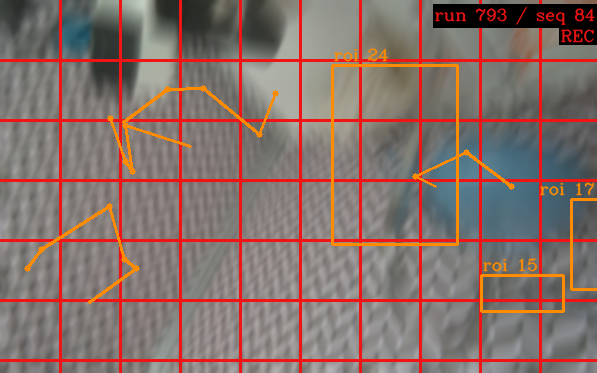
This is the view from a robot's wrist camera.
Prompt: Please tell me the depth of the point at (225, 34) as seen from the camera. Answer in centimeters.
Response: 24.9 centimeters

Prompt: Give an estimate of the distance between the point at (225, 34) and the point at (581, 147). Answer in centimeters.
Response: 50.0 centimeters

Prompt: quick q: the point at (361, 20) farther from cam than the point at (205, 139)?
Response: no

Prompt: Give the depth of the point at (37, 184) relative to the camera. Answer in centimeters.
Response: 57.2 centimeters

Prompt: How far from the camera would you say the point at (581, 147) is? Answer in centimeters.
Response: 45.9 centimeters

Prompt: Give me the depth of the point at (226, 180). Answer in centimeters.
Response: 83.3 centimeters

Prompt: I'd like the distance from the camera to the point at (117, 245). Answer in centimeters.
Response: 65.8 centimeters

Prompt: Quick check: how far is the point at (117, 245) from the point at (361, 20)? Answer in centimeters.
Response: 63.9 centimeters

